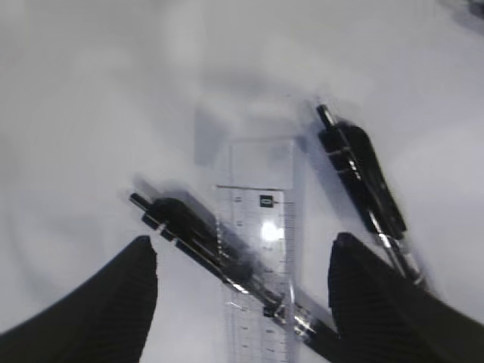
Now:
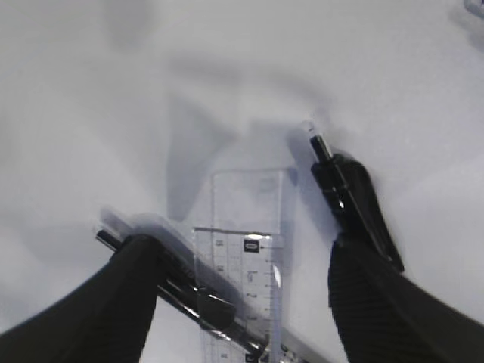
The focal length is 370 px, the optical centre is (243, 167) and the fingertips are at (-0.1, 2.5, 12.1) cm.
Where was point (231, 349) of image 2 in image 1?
[249, 302]
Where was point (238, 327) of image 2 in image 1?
[256, 283]
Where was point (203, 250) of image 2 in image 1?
[224, 206]
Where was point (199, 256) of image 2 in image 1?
[220, 212]
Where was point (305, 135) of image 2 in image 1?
[312, 105]
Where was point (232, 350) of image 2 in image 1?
[251, 303]
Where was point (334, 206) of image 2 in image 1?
[339, 168]
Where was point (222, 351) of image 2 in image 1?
[242, 304]
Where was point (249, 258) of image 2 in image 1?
[265, 212]
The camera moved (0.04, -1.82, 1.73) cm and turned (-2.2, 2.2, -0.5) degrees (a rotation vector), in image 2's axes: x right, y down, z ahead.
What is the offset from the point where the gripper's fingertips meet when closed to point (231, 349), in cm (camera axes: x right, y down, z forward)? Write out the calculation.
Same point in image 1: (249, 302)
Lens distortion: small
Without the rotation = (249, 302) rotated by (2.2, -2.2, 0.5) degrees = (234, 286)
Disparity in y = 286 - 349 = -63 px
Pixels from centre = 286 - 167 = 119 px
Depth = (focal length · move down - pixels from centre · move ahead) / disparity = (370 · (-1.82) - 119 · 1.73) / (-63) = (-673.4 - 205.87) / (-63) = -879.27 / (-63) = 14.0 cm
Right of the camera = (x - centre x) · depth / focal length = (231 - 243) · 14.0 / 370 = -0.5 cm
Down from the camera = (y - centre y) · depth / focal length = (349 - 167) · 14.0 / 370 = 6.9 cm
Offset = (right, down, depth) - fingertips = (-0.5, 6.9, 14.0) - (-0.1, 2.5, 12.1) = (-0.4, 4.4, 1.9) cm
If I closed now, would that point be between the fingertips? no
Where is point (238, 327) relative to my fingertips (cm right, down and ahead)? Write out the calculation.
Same point in image 1: (256, 283)
Lens distortion: small
Without the rotation = (256, 283) rotated by (2.2, -2.2, 0.5) degrees = (241, 268)
Disparity in y = 268 - 327 = -59 px
Pixels from centre = 268 - 167 = 101 px
Depth = (focal length · move down - pixels from centre · move ahead) / disparity = (370 · (-1.82) - 101 · 1.73) / (-59) = (-673.4 - 174.73) / (-59) = -848.13 / (-59) = 14.4 cm
Right of the camera = (x - centre x) · depth / focal length = (238 - 243) · 14.4 / 370 = -0.2 cm
Down from the camera = (y - centre y) · depth / focal length = (327 - 167) · 14.4 / 370 = 6.2 cm
Offset = (right, down, depth) - fingertips = (-0.2, 6.2, 14.4) - (-0.1, 2.5, 12.1) = (-0.1, 3.7, 2.3) cm
If I closed now, would that point be between the fingertips? no
